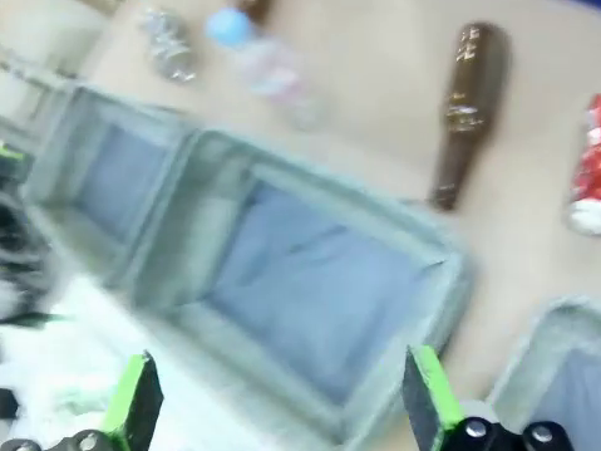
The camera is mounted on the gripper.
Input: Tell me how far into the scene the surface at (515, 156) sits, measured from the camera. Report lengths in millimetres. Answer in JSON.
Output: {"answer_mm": 411}
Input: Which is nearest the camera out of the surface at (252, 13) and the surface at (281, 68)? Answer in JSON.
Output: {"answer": "surface at (281, 68)"}
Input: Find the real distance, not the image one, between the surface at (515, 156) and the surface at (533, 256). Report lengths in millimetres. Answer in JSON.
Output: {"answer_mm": 100}
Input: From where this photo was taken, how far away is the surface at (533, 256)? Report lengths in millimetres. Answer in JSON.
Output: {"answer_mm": 380}
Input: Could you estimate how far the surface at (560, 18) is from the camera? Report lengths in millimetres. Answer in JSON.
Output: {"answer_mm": 421}
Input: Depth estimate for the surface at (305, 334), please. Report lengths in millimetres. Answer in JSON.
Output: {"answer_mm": 451}
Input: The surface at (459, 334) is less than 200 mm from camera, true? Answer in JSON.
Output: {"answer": false}
